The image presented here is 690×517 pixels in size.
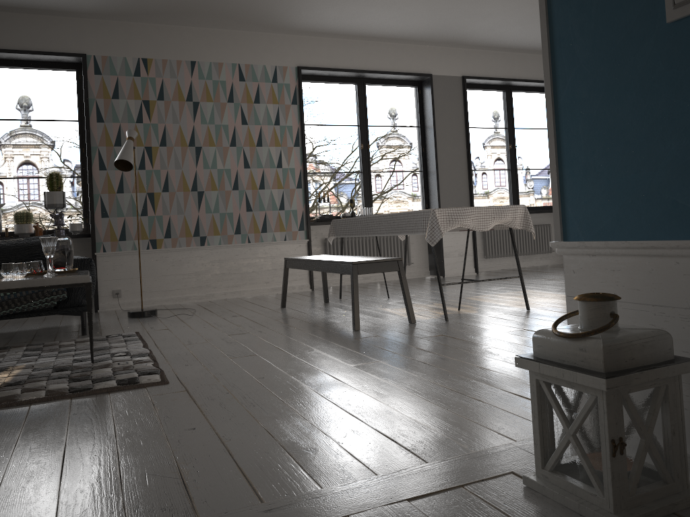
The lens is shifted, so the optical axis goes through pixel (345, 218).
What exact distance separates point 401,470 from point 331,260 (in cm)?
283

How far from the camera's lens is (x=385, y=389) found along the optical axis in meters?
2.47

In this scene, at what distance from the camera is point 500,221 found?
4.39m

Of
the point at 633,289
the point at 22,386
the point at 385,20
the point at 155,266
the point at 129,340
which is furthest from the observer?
the point at 385,20

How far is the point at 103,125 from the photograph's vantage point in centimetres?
612

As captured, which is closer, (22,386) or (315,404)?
(315,404)

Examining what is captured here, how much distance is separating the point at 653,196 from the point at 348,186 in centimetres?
3957

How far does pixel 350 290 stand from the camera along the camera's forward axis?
666 cm

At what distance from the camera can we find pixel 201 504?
1.50 meters

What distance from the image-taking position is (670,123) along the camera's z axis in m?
1.47

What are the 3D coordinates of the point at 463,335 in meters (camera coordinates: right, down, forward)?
(0.71, 0.70, 3.56)

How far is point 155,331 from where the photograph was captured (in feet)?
14.6

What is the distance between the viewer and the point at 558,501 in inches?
54.7

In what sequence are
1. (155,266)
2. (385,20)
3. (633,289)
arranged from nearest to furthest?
(633,289) → (155,266) → (385,20)

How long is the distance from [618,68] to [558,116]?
9.8 inches

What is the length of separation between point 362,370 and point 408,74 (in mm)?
5395

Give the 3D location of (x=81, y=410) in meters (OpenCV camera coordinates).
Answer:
(-1.07, 0.78, 2.42)

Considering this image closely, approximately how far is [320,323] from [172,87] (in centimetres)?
342

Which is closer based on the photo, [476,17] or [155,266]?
[155,266]

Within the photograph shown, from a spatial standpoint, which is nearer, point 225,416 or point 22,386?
point 225,416

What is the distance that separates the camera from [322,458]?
5.75 ft

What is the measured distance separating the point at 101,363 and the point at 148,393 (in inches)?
28.3

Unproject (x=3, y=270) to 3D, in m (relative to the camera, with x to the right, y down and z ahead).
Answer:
(-2.07, 0.32, 3.61)
